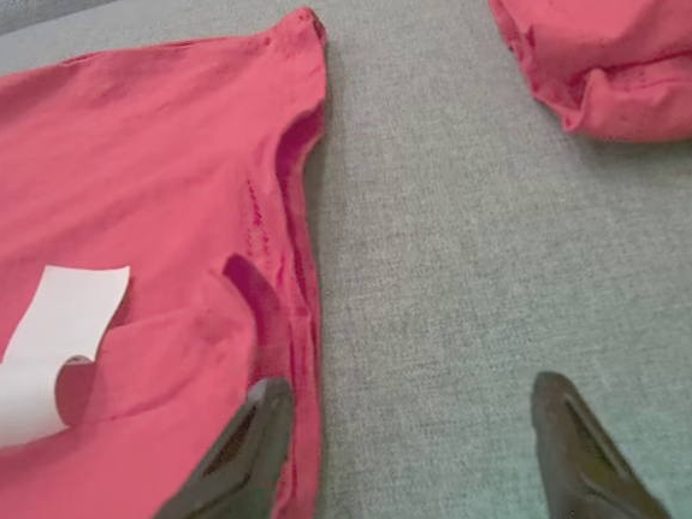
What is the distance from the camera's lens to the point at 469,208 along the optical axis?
169 mm

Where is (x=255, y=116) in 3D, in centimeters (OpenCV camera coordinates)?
(-3.0, -4.7, 21.2)

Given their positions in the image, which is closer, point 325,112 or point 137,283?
point 137,283

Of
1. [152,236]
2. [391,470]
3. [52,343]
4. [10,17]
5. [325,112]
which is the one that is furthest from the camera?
[10,17]

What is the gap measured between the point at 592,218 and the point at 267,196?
8.9 cm

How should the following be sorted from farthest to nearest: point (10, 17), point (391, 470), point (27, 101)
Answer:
point (10, 17), point (27, 101), point (391, 470)

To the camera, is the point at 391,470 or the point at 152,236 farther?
the point at 152,236

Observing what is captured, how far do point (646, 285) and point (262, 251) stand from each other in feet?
0.325

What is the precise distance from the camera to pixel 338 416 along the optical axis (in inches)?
5.34

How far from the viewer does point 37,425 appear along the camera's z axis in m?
0.138

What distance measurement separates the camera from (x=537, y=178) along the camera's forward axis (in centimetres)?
17.1

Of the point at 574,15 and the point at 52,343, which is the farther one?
the point at 574,15

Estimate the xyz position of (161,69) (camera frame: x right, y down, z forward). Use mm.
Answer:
(-70, -72, 247)

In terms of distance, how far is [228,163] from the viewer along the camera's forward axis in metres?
0.194

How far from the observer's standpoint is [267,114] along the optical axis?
0.686 ft

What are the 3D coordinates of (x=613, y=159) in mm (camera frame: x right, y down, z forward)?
(77, -29, 170)

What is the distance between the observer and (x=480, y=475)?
12.0 centimetres

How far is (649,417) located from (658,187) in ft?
0.232

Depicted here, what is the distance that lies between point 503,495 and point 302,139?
4.87 inches

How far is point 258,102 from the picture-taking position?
0.217 metres

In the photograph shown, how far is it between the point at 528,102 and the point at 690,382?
0.107m

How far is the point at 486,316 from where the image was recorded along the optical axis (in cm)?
14.4

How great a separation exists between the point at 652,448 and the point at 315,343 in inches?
3.18
